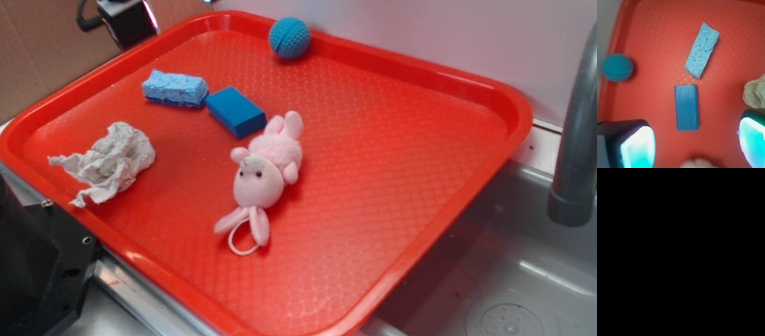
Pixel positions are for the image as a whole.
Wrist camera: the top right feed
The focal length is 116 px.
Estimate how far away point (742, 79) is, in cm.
16.6
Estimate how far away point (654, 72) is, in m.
0.180
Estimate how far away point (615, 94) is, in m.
0.184
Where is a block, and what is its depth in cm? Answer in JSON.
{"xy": [687, 107], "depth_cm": 16.0}
